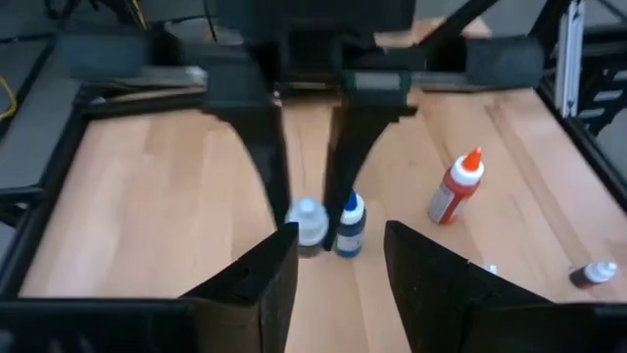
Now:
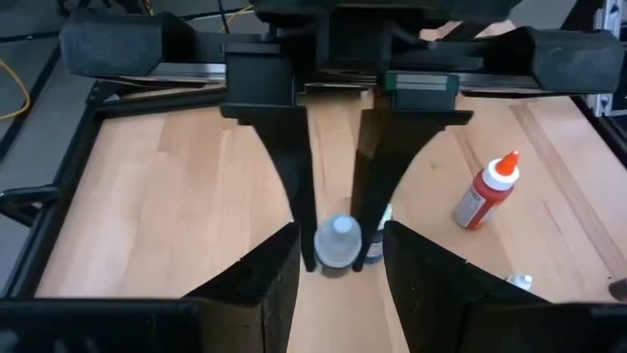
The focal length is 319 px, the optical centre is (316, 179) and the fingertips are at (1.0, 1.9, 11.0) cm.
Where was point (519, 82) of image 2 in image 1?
[460, 80]
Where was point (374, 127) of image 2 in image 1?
[337, 120]
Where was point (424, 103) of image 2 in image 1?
[380, 97]
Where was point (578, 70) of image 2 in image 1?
[505, 68]
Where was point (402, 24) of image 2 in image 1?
[351, 33]
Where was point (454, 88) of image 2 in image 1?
[406, 85]
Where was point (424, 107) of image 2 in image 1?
[380, 101]
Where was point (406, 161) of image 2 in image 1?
[365, 148]
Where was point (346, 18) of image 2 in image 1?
[301, 28]
